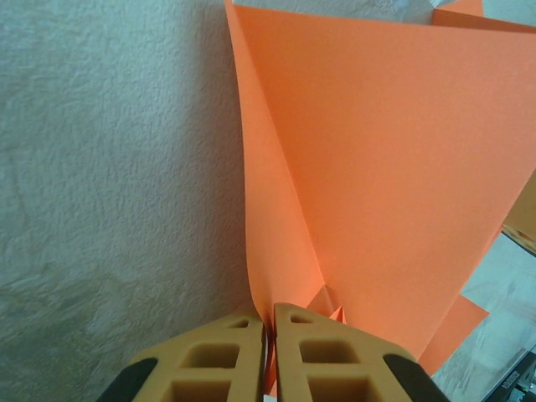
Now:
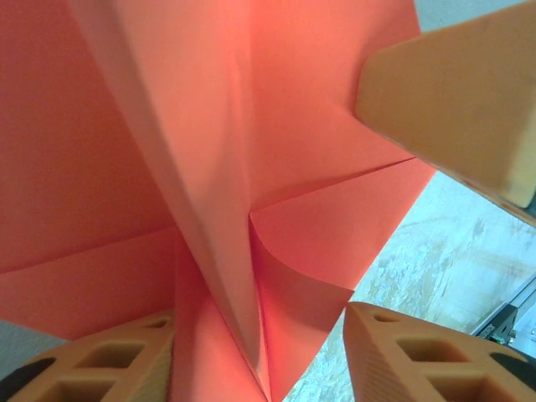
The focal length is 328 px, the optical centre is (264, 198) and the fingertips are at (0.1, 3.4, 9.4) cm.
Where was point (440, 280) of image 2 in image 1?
[481, 334]
